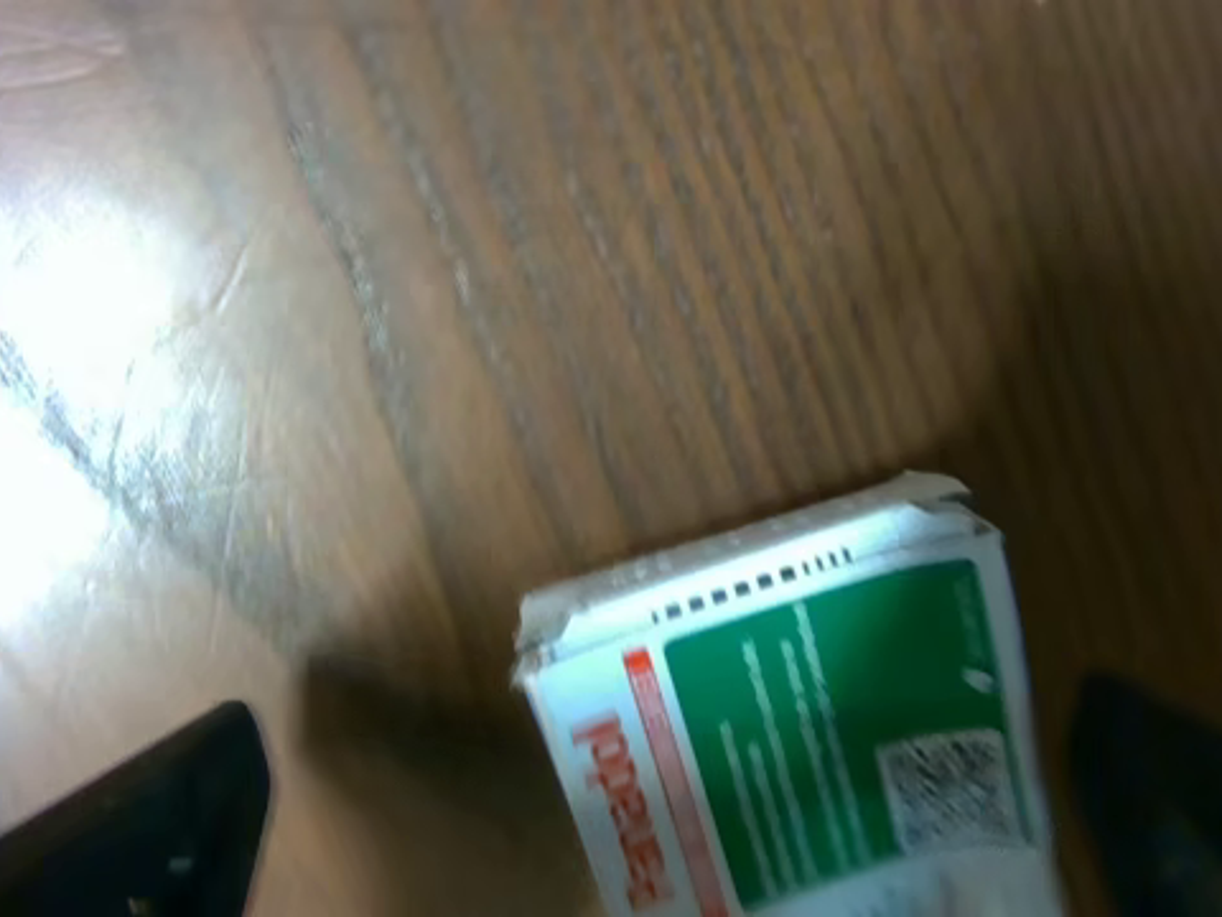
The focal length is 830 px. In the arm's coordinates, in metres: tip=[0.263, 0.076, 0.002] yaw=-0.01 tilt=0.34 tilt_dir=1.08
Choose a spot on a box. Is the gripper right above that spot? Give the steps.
Box: at (770, 676)
Going straight down, the gripper lands at: (645, 758)
Gap right in the picture: about 0.012 m
Gap up in the picture: about 0.012 m
Picture right, in the arm's axes = (cos(yaw), sin(yaw)) = (cos(-0.01), sin(-0.01)) = (1.000, -0.010)
Picture up, in the arm's axes = (-sin(yaw), cos(yaw)) = (0.010, 1.000)
Move = gap right * picture right + gap up * picture up = 0.012 * (1.000, -0.010) + 0.012 * (0.010, 1.000) = (0.012, 0.012) m
New position = tip + move = (0.263, 0.076) + (0.012, 0.012) = (0.275, 0.088) m
Length of the move = sqrt(0.012^2 + 0.012^2) = 0.017 m
Lined up (within 0.02 m)? 0.017 < 0.02, so yes
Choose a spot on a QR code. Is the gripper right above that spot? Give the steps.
QR code: at (945, 773)
Going straight down, the gripper lands at: (645, 758)
Gap right in the picture: about 0.032 m
Gap up in the picture: about -0.001 m
Picture right, in the arm's axes = (cos(yaw), sin(yaw)) = (cos(-0.01), sin(-0.01)) = (1.000, -0.010)
Picture up, in the arm's axes = (-sin(yaw), cos(yaw)) = (0.010, 1.000)
Move = gap right * picture right + gap up * picture up = 0.032 * (1.000, -0.010) + (-0.001) * (0.010, 1.000) = (0.032, -0.001) m
New position = tip + move = (0.263, 0.076) + (0.032, -0.001) = (0.295, 0.075) m
Length of the move = sqrt(0.032^2 + (-0.001)^2) = 0.032 m
Lined up (within 0.02 m)? 0.032 >= 0.02, so no
